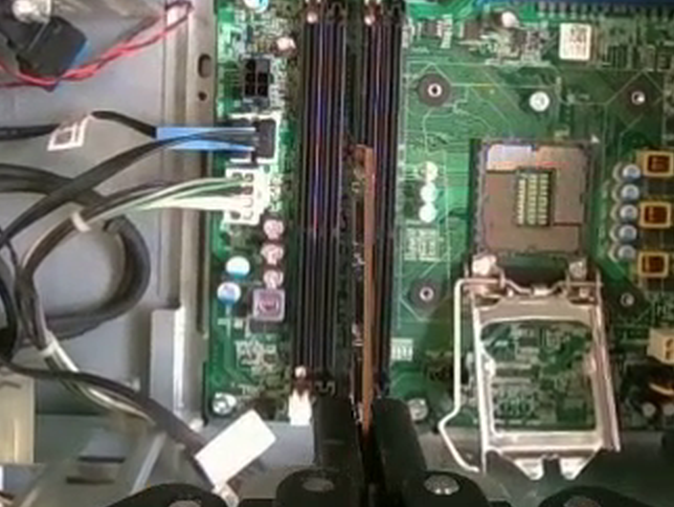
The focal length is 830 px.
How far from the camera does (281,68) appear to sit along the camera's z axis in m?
0.294

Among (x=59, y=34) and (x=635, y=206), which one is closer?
(x=59, y=34)

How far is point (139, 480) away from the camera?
26.0cm

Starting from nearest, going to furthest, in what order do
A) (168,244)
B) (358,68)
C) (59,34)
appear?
(59,34), (358,68), (168,244)

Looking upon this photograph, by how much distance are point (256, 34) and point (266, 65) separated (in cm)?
1.6

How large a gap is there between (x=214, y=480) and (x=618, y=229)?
16.9cm

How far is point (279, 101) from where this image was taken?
29.5 cm

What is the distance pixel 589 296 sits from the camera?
309 millimetres

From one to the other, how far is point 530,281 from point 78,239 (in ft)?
0.557

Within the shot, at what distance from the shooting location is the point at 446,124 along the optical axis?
30.1cm

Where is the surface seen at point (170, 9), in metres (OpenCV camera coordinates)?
(-0.062, -0.091, 0.298)

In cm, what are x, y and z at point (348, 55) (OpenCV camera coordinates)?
(0.4, -7.1, 29.1)

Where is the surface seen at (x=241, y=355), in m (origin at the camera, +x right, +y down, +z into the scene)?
(-0.036, 0.037, 0.310)

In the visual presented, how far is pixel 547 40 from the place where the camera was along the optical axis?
29.9 centimetres

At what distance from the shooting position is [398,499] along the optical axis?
118mm

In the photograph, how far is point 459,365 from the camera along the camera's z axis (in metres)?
0.300

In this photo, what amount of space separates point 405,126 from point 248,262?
0.247ft

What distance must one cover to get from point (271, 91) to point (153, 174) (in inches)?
2.08

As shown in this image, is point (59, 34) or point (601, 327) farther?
point (601, 327)

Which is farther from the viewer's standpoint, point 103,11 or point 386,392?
point 386,392

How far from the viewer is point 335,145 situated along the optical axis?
0.964 ft

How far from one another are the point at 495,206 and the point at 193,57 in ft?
0.407

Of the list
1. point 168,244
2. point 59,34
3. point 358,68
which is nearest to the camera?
point 59,34
